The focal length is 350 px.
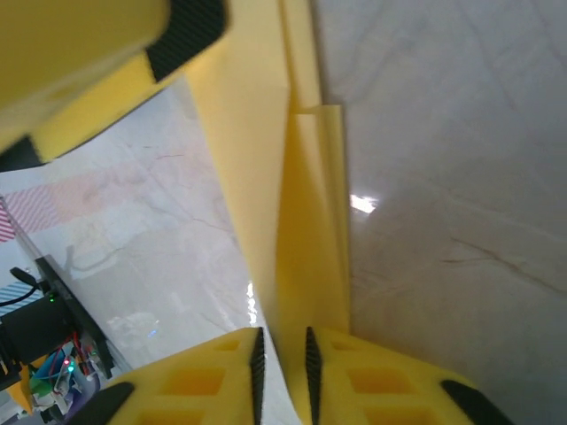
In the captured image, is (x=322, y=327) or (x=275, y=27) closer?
(x=275, y=27)

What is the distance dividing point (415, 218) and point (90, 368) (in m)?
0.49

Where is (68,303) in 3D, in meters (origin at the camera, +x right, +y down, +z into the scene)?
(-0.238, 0.101, 0.390)

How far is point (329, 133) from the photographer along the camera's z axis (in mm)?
70

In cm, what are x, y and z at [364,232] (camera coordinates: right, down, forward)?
(1.8, 0.4, 7.4)

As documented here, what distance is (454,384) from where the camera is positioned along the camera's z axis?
6.0 cm

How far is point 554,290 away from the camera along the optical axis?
53mm

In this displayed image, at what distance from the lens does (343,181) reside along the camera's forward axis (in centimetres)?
7.3

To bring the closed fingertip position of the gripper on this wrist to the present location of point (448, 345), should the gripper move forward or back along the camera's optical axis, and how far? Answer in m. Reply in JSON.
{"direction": "back", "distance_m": 0.023}

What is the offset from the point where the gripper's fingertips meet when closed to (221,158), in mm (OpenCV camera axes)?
(-18, -51, 6)

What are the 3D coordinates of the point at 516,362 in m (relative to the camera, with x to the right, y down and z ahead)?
(0.042, 0.027, 0.061)

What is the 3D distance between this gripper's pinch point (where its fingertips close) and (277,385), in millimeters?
45

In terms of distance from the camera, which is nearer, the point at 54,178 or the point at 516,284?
the point at 516,284

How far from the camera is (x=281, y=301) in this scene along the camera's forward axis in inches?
3.93

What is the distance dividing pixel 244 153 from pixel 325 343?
0.05m

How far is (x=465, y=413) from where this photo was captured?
53 mm

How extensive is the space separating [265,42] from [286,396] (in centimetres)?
11.5

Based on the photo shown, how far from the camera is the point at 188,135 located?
0.11 meters

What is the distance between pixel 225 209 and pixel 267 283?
0.03 m

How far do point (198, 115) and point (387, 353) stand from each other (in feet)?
0.26

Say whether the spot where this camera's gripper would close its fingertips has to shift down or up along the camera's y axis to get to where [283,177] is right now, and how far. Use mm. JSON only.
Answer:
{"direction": "up", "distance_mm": 44}

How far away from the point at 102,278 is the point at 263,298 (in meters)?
0.20

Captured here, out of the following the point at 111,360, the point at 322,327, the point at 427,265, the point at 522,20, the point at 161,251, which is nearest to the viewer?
the point at 522,20

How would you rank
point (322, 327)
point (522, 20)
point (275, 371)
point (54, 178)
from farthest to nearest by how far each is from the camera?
1. point (54, 178)
2. point (275, 371)
3. point (322, 327)
4. point (522, 20)

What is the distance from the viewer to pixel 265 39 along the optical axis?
72 mm

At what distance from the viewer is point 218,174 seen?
10.4 cm

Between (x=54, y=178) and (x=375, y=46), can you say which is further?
(x=54, y=178)
